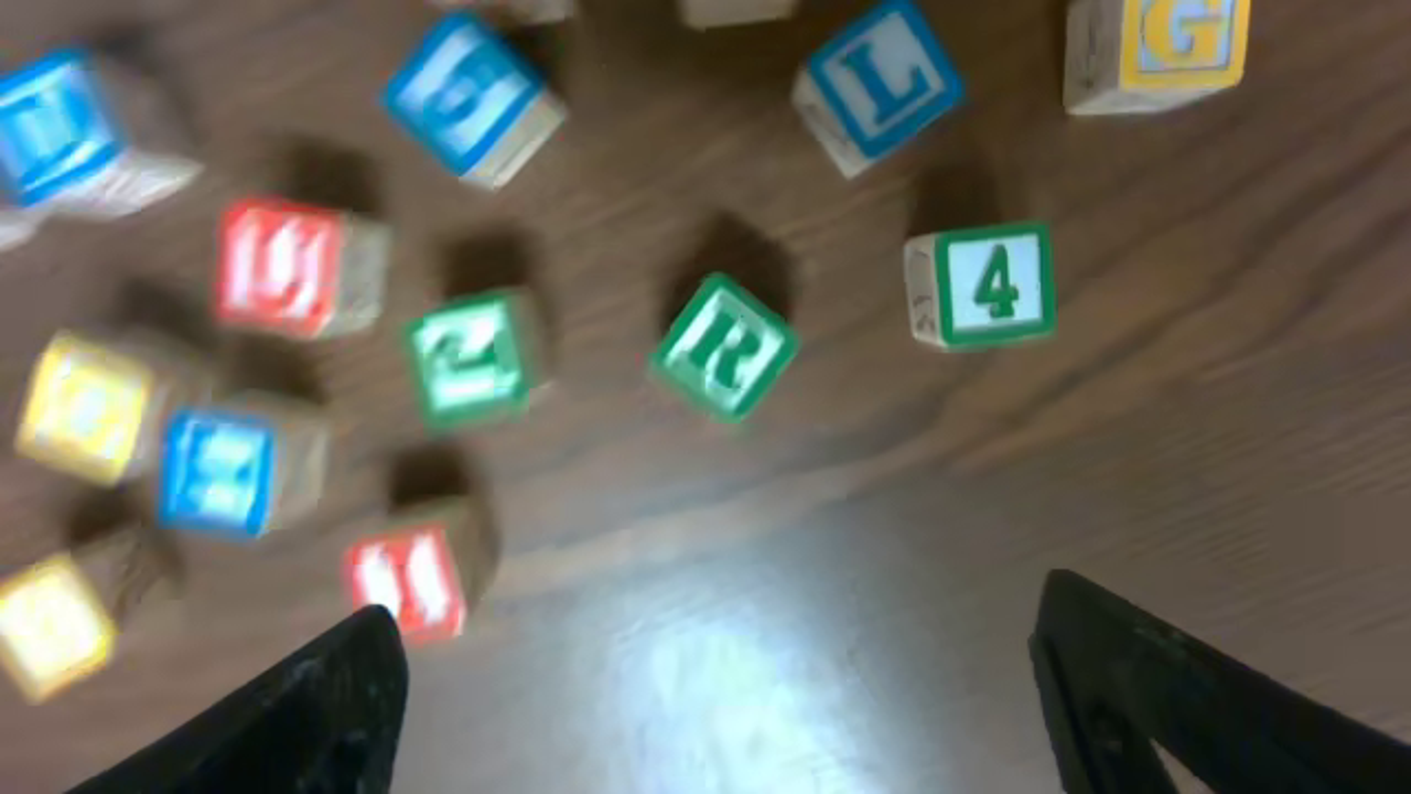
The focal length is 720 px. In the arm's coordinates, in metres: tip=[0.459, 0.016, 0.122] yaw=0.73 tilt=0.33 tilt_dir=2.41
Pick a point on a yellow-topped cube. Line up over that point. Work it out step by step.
Yellow-topped cube: pixel (56, 625)
Going straight down, the gripper lands at: (716, 463)
Offset right in the picture ≈ -0.192 m
Offset up in the picture ≈ -0.045 m
Picture right, in the arm's axes = (cos(yaw), sin(yaw)) = (cos(0.73), sin(0.73)) = (0.745, 0.667)
Picture up, in the arm's axes = (-sin(yaw), cos(yaw)) = (-0.667, 0.745)
Move = offset right · picture right + offset up · picture up = -0.192 · (0.745, 0.667) + (-0.045) · (-0.667, 0.745) = (-0.113, -0.162) m
New position = tip + move = (0.459, 0.016) + (-0.113, -0.162) = (0.346, -0.146) m
Distance to move = √((-0.113)² + (-0.162)²) = 0.198 m
Lined up already (within 0.02 m)? 0.198 ≥ 0.02, so no
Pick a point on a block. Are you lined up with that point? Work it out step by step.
Block: pixel (472, 102)
Going straight down, the gripper lands at: (716, 463)
Offset right in the picture ≈ -0.061 m
Offset up in the picture ≈ 0.099 m
Picture right, in the arm's axes = (cos(yaw), sin(yaw)) = (cos(0.73), sin(0.73)) = (0.745, 0.667)
Picture up, in the arm's axes = (-sin(yaw), cos(yaw)) = (-0.667, 0.745)
Move = offset right · picture right + offset up · picture up = -0.061 · (0.745, 0.667) + 0.099 · (-0.667, 0.745) = (-0.111, 0.033) m
New position = tip + move = (0.459, 0.016) + (-0.111, 0.033) = (0.348, 0.049) m
Distance to move = √((-0.111)² + 0.033²) = 0.116 m
Lined up (within 0.02 m)? 0.116 ≥ 0.02, so no
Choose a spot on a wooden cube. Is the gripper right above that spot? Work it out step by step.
Wooden cube: pixel (1154, 47)
Going straight down, the gripper lands at: (716, 463)
Offset right in the picture ≈ 0.108 m
Offset up in the picture ≈ 0.112 m
Picture right, in the arm's axes = (cos(yaw), sin(yaw)) = (cos(0.73), sin(0.73)) = (0.745, 0.667)
Picture up, in the arm's axes = (-sin(yaw), cos(yaw)) = (-0.667, 0.745)
Move = offset right · picture right + offset up · picture up = 0.108 · (0.745, 0.667) + 0.112 · (-0.667, 0.745) = (0.006, 0.155) m
New position = tip + move = (0.459, 0.016) + (0.006, 0.155) = (0.465, 0.171) m
Distance to move = √(0.006² + 0.155²) = 0.155 m
Lined up (within 0.02 m)? 0.155 ≥ 0.02, so no
